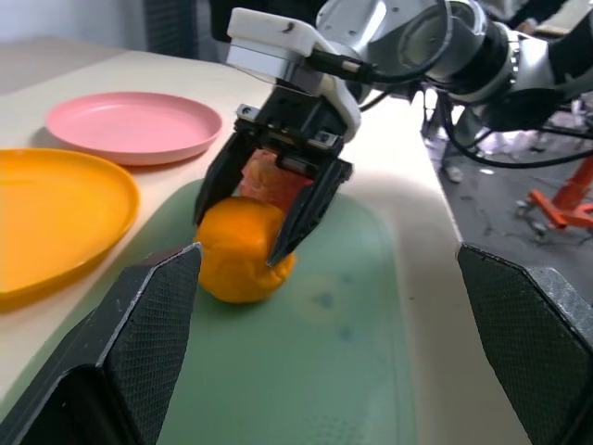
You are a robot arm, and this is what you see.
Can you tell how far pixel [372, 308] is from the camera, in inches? 10.3
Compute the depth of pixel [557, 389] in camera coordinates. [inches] 2.5
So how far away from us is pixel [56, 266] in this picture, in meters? 0.253
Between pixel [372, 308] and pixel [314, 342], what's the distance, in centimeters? 5.4
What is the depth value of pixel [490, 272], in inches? 3.3
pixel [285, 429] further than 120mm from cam yes
